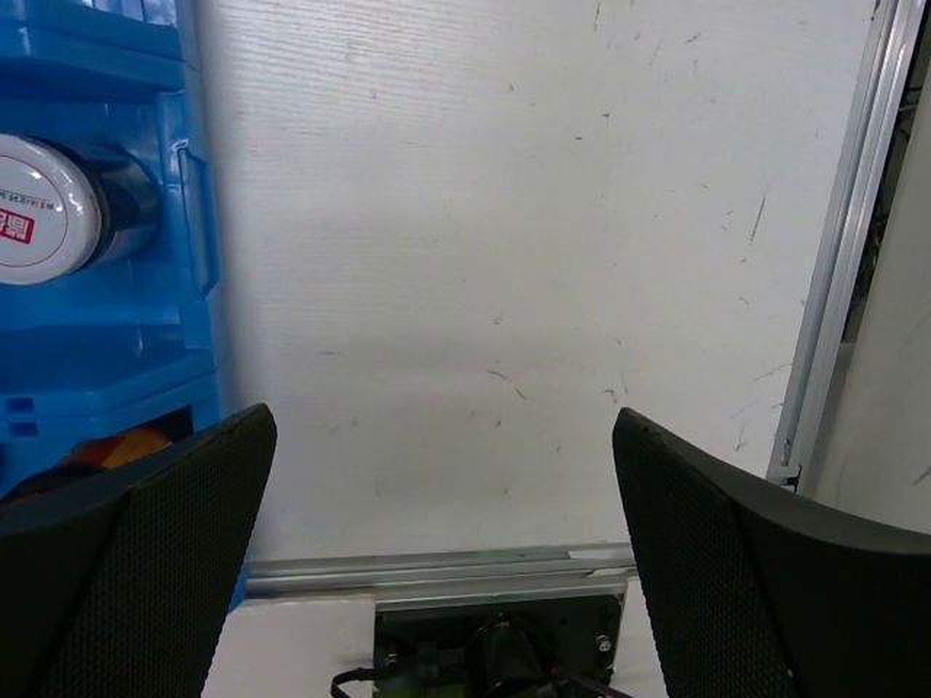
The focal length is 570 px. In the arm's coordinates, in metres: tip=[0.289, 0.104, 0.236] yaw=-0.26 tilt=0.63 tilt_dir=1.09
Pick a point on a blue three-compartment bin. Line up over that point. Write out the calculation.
Blue three-compartment bin: at (114, 345)
Going straight down, the gripper lands at: (401, 288)
Error right in the image ~ -0.157 m
Error up in the image ~ -0.021 m
Image right, in the arm's axes = (cos(yaw), sin(yaw)) = (cos(-0.26), sin(-0.26)) = (0.966, -0.257)
Image up, in the arm's axes = (-sin(yaw), cos(yaw)) = (0.257, 0.966)
Move = error right * image right + error up * image up = -0.157 * (0.966, -0.257) + (-0.021) * (0.257, 0.966) = (-0.157, 0.020) m
New position = tip + move = (0.289, 0.104) + (-0.157, 0.020) = (0.132, 0.124) m
Length of the move = sqrt((-0.157)**2 + 0.020**2) = 0.158 m
Lined up before moving (within 0.02 m)? 0.158 >= 0.02, so no
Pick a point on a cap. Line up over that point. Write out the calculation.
Cap: at (50, 210)
Going straight down, the gripper lands at: (401, 288)
Error right in the image ~ -0.147 m
Error up in the image ~ 0.051 m
Image right, in the arm's axes = (cos(yaw), sin(yaw)) = (cos(-0.26), sin(-0.26)) = (0.966, -0.257)
Image up, in the arm's axes = (-sin(yaw), cos(yaw)) = (0.257, 0.966)
Move = error right * image right + error up * image up = -0.147 * (0.966, -0.257) + 0.051 * (0.257, 0.966) = (-0.129, 0.087) m
New position = tip + move = (0.289, 0.104) + (-0.129, 0.087) = (0.160, 0.191) m
Length of the move = sqrt((-0.129)**2 + 0.087**2) = 0.156 m
Lined up before moving (within 0.02 m)? 0.156 >= 0.02, so no
